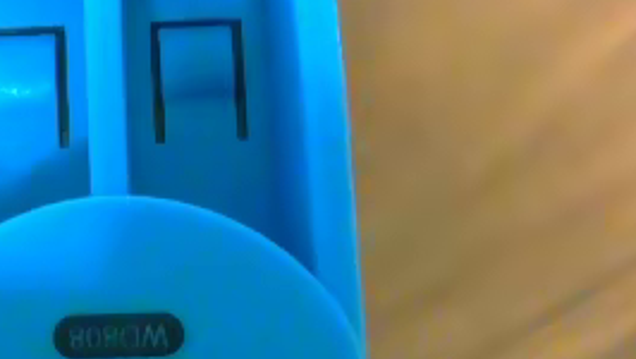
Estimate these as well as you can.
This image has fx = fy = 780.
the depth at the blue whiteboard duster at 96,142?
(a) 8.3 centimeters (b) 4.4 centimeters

(a) 8.3 centimeters

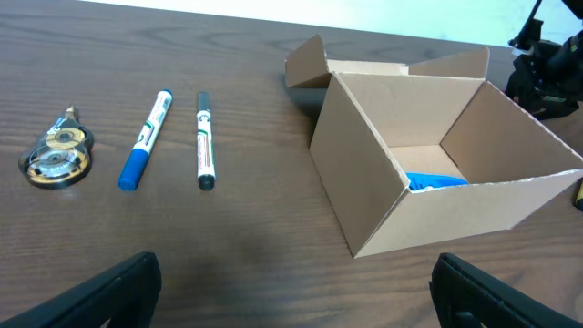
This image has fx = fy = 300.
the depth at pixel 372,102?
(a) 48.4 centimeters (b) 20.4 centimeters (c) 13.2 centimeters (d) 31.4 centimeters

(d) 31.4 centimeters

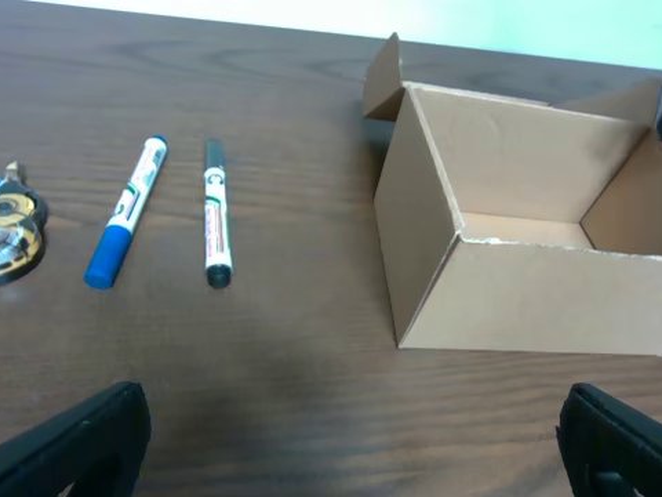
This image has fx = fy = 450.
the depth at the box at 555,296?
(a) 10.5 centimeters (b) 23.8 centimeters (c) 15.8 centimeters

(b) 23.8 centimeters

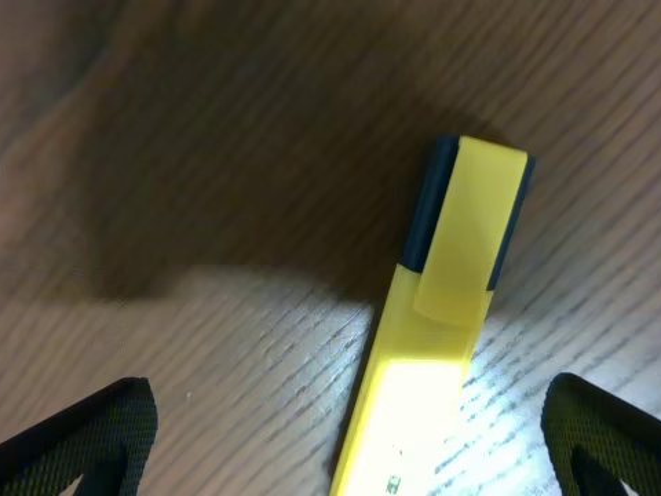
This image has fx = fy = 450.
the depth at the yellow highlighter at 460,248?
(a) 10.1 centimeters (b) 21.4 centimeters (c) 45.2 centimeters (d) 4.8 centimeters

(a) 10.1 centimeters

